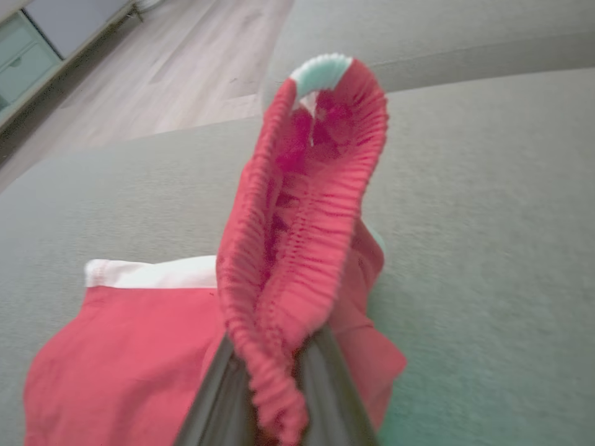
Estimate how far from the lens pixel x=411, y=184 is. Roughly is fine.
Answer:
About 8 inches from the camera.
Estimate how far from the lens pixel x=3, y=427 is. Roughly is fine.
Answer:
About 7 inches from the camera.
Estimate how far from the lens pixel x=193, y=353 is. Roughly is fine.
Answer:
About 6 inches from the camera.
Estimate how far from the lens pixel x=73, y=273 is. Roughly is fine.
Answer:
About 10 inches from the camera.
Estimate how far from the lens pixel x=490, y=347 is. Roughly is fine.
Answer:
About 6 inches from the camera.
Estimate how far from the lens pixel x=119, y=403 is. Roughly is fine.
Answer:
About 6 inches from the camera.
